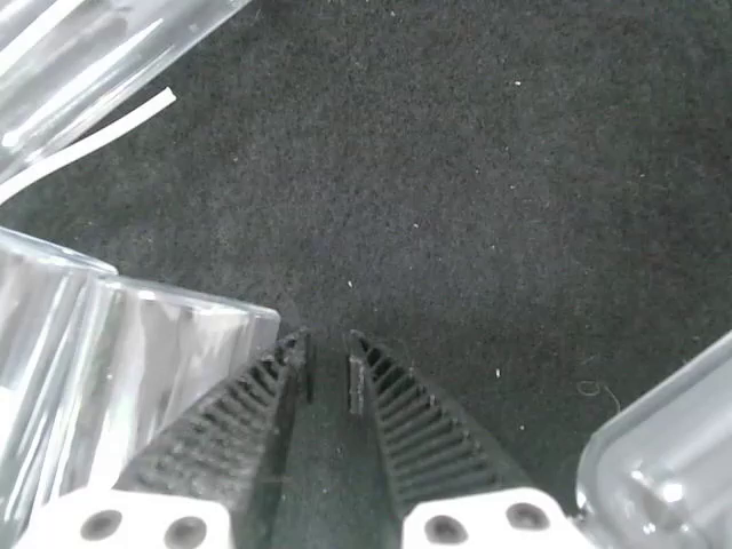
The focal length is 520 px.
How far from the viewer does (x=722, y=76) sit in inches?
5.68

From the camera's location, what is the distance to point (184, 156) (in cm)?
14.7

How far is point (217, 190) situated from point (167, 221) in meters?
0.016

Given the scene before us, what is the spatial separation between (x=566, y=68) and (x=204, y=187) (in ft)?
0.351

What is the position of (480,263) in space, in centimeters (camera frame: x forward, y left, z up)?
(14.0, -3.3, 0.1)

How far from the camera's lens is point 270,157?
0.146 meters

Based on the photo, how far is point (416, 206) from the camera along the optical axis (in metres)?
0.143

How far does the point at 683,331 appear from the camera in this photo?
136 mm

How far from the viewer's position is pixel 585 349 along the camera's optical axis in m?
0.137

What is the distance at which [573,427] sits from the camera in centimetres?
13.4

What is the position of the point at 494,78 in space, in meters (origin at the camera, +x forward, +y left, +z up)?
(0.147, -0.038, 0.054)

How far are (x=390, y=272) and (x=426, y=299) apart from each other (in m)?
0.012

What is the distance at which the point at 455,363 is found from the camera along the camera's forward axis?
13.7 centimetres

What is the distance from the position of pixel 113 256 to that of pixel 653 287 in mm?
146

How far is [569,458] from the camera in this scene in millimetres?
133

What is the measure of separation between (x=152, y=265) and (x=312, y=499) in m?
0.076

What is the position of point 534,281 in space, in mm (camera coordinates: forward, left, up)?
(139, -47, -4)

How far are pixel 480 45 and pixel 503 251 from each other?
6.0cm
